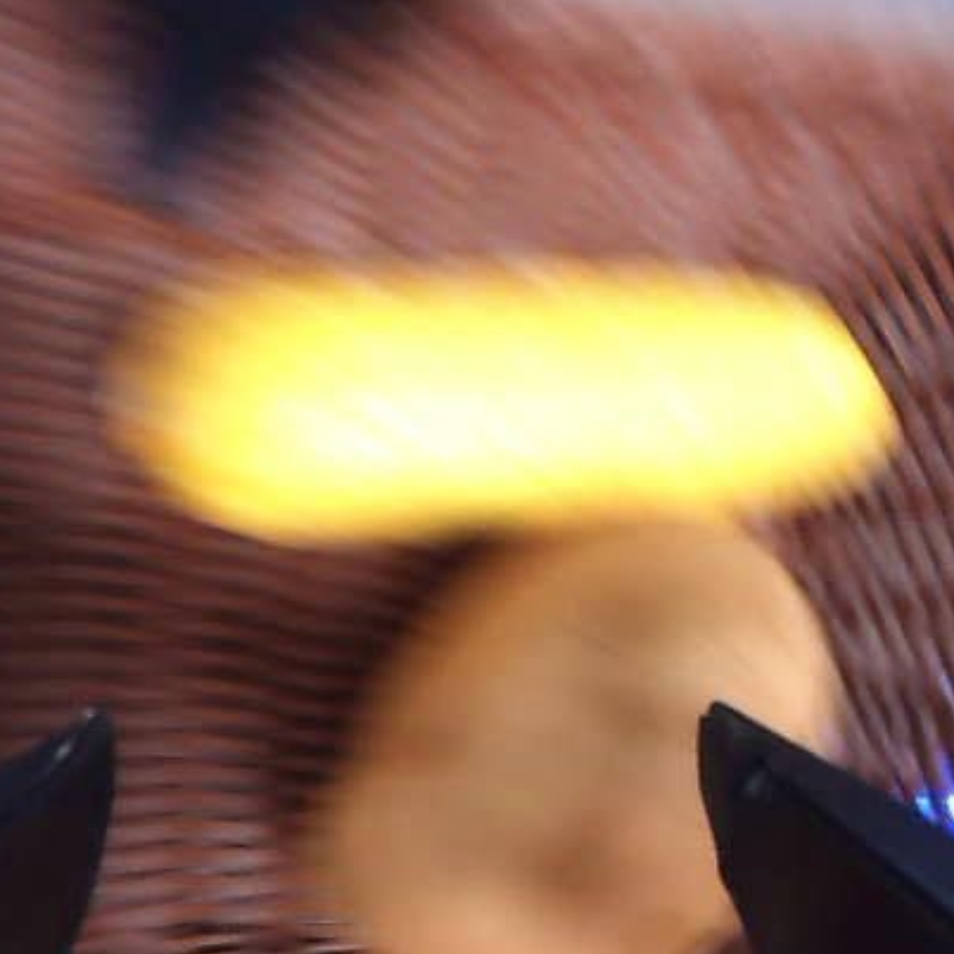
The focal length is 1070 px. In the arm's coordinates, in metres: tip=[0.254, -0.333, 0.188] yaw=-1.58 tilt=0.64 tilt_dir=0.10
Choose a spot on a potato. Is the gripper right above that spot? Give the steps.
Potato: pixel (570, 774)
Going straight down, the gripper lands at: (429, 763)
Error right in the image ≈ 0.022 m
Error up in the image ≈ -0.002 m
Image right, in the arm's axes = (cos(yaw), sin(yaw)) = (cos(-1.58), sin(-1.58)) = (-0.009, -1.000)
Image up, in the arm's axes = (-sin(yaw), cos(yaw)) = (1.000, -0.009)
Move = error right * image right + error up * image up = 0.022 * (-0.009, -1.000) + (-0.002) * (1.000, -0.009) = (-0.002, -0.022) m
New position = tip + move = (0.254, -0.333) + (-0.002, -0.022) = (0.252, -0.355) m
Length of the move = sqrt((-0.002)^2 + (-0.022)^2) = 0.022 m
Lined up (within 0.02 m)? 0.022 >= 0.02, so no
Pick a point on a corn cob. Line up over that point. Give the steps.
Corn cob: pixel (497, 404)
Going straight down, the gripper lands at: (429, 763)
Error right in the image ≈ 0.013 m
Error up in the image ≈ 0.054 m
Image right, in the arm's axes = (cos(yaw), sin(yaw)) = (cos(-1.58), sin(-1.58)) = (-0.009, -1.000)
Image up, in the arm's axes = (-sin(yaw), cos(yaw)) = (1.000, -0.009)
Move = error right * image right + error up * image up = 0.013 * (-0.009, -1.000) + 0.054 * (1.000, -0.009) = (0.054, -0.013) m
New position = tip + move = (0.254, -0.333) + (0.054, -0.013) = (0.308, -0.346) m
Length of the move = sqrt(0.054^2 + (-0.013)^2) = 0.056 m
Lined up before the move (within 0.02 m)? 0.056 >= 0.02, so no
